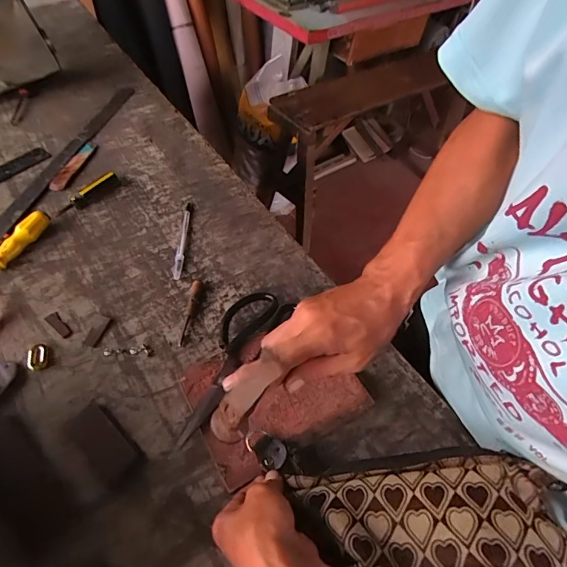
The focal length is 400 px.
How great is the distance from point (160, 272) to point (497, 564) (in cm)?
47.9

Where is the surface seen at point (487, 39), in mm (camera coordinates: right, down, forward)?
(157, -189, 310)

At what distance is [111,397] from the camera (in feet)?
1.526

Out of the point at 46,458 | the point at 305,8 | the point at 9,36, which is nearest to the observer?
the point at 46,458

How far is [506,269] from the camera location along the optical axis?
32.5 centimetres

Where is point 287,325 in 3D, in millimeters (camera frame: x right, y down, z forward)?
(3, 36, 348)

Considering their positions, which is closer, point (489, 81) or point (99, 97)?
point (489, 81)

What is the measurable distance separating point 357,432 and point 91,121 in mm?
746

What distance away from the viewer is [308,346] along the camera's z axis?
0.319 meters

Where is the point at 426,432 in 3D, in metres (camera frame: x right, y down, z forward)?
(0.161, 0.168, 0.470)

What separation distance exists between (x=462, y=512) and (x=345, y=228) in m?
1.791

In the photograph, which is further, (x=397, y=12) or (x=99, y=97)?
(x=397, y=12)

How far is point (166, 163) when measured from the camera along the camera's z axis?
71.7cm

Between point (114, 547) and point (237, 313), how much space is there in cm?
27.8

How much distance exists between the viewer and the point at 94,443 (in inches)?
17.00

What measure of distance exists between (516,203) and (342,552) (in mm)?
285

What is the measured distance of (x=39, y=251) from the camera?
1.914 feet

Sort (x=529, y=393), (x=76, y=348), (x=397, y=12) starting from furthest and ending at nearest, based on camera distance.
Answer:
(x=397, y=12) → (x=76, y=348) → (x=529, y=393)

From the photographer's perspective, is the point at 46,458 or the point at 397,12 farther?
the point at 397,12

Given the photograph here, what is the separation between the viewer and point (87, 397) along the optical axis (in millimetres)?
463

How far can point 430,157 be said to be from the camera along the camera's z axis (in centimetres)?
232.3

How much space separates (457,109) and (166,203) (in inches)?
70.55

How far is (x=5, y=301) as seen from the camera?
53.0cm
